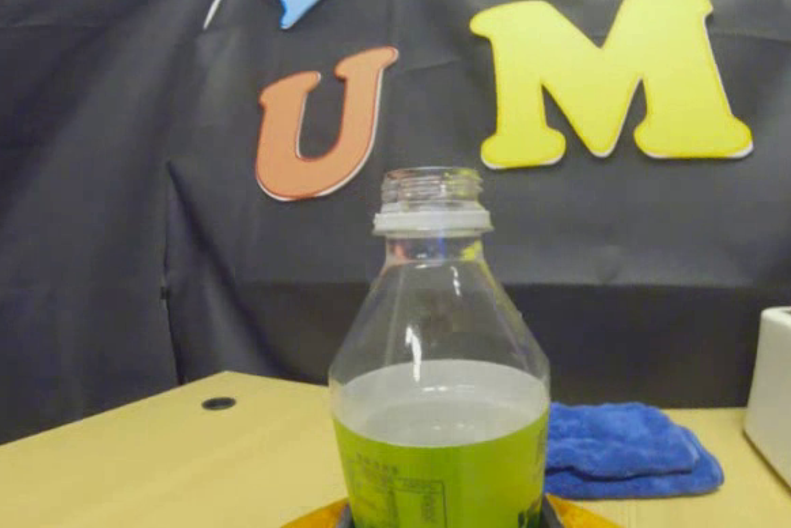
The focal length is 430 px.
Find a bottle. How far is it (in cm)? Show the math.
Location: (436, 365)
Opposite edges: (333, 415), (547, 415)
Span in the image = 547 - 333 = 214 px
Physical span ~ 5.3 cm
Distance from the camera = focal length * physical span / span in the image = 430 * 5.3 / 214 = 10.6 cm
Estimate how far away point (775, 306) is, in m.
0.391
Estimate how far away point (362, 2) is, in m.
0.649
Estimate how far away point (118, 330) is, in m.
0.782
